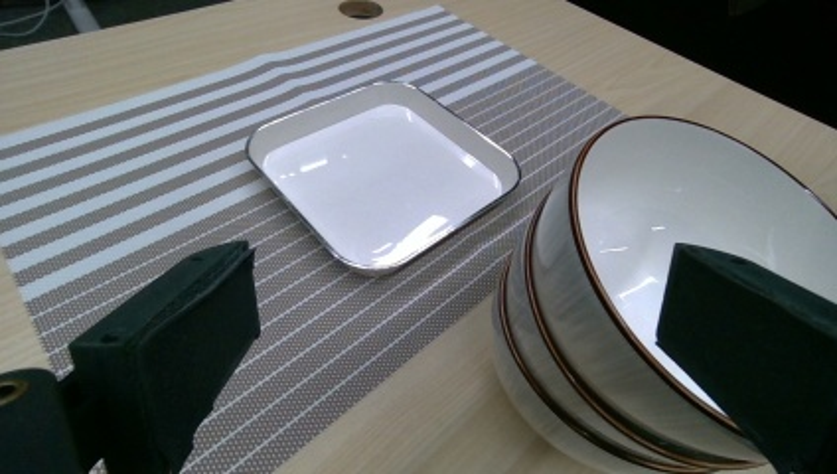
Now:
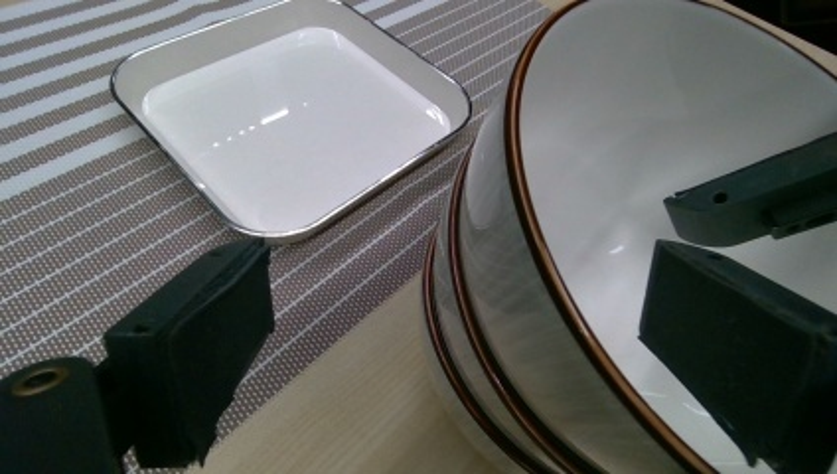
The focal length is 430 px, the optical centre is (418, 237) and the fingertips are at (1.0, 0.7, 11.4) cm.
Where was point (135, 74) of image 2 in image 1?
[262, 139]
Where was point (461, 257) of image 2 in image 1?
[535, 286]
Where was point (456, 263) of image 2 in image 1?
[532, 290]
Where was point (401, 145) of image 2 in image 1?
[465, 201]
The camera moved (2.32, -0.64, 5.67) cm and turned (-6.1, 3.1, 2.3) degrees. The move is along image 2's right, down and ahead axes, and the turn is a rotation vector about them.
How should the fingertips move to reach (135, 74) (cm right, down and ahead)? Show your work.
Match in image 1: (262, 139)
Lens distortion: small
With the camera's turn undone = (262, 139) rotated by (6.1, -3.1, -2.3) degrees = (225, 94)
Shift in x = 225 - 135 = 90 px
Pixels from centre = 225 - 418 = -193 px
Depth = (focal length * move right - pixels from centre * move ahead) / shift = (430 * 2.32 - (-193) * 5.67) / 90 = (997.6 - (-1094.31)) / 90 = 2091.91 / 90 = 23.2 cm
Right of the camera: about -15.5 cm
Down from the camera: about -8.9 cm
From the fingertips = (right, down, depth) - fingertips = (-15.5, -8.9, 23.2) - (1.0, 0.7, 11.4) = (-16.5, -9.6, 11.8) cm
Between the fingers? no
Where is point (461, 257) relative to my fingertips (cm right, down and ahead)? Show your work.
Match in image 1: (535, 286)
Lens distortion: small
With the camera's turn undone = (535, 286) rotated by (6.1, -3.1, -2.3) degrees = (511, 235)
Shift in x = 511 - 461 = 50 px
Pixels from centre = 511 - 418 = 93 px
Depth = (focal length * move right - pixels from centre * move ahead) / shift = (430 * 2.32 - 93 * 5.67) / 50 = (997.6 - 527.31) / 50 = 470.29 / 50 = 9.4 cm
Right of the camera = (x - centre x) * depth / focal length = (461 - 418) * 9.4 / 430 = 0.9 cm
Down from the camera = (y - centre y) * depth / focal length = (257 - 237) * 9.4 / 430 = 0.4 cm
From the fingertips = (right, down, depth) - fingertips = (0.9, 0.4, 9.4) - (1.0, 0.7, 11.4) = (-0.1, -0.3, -2.0) cm
Between the fingers? yes
